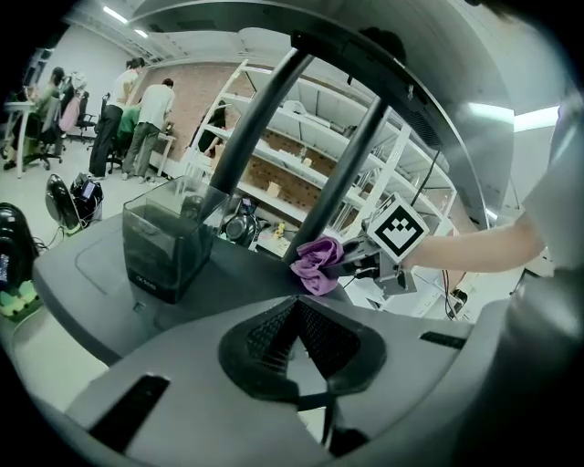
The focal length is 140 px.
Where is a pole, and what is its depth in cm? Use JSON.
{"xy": [336, 183], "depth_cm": 26.4}
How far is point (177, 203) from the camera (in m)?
0.109
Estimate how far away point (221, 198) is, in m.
0.153
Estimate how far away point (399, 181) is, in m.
1.162
